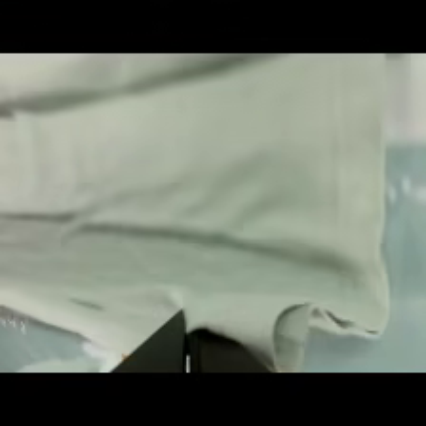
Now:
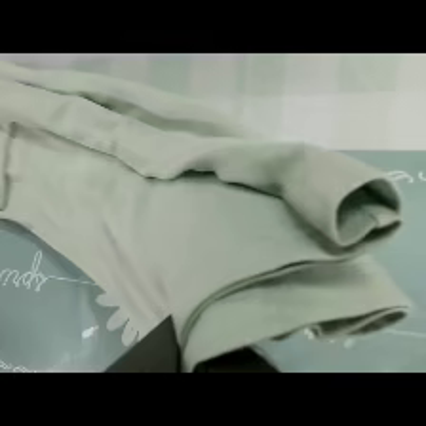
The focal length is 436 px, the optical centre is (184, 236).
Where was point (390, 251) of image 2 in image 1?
out of view
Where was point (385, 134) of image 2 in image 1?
out of view
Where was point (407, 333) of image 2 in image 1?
out of view
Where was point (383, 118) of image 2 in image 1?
out of view
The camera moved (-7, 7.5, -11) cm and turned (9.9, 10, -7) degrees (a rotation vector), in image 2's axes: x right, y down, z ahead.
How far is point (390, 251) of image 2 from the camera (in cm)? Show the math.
In image 1: out of view, so can't triangulate
Estimated depth ~ 31.3 cm
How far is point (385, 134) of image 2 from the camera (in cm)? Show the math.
In image 1: out of view, so can't triangulate
Estimated depth ~ 31.1 cm
